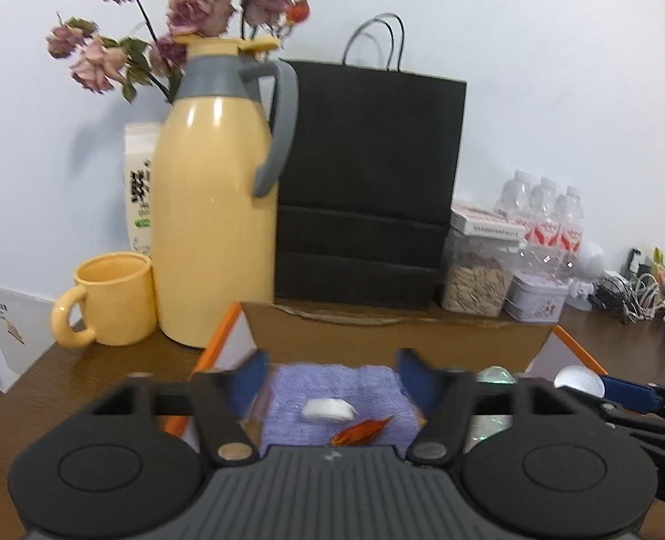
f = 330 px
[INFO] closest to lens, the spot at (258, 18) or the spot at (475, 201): spot at (258, 18)
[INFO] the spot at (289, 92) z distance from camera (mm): 245
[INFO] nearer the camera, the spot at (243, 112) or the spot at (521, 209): spot at (243, 112)
